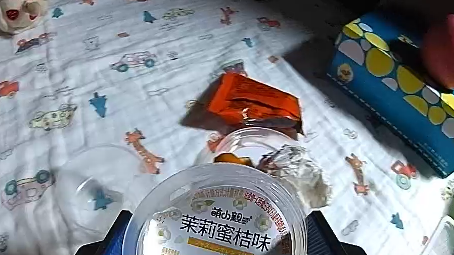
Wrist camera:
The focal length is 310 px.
Give an estimate of the overall length of the orange wrapper. Report lengths in inches. Roughly is fine. Use a full sentence.

End to end, the orange wrapper spans about 4 inches.

Could you estimate how far the printed cloth is from the camera? Report lengths in inches. Roughly is fine. Use a full sentence.

The range from the camera to the printed cloth is 11 inches.

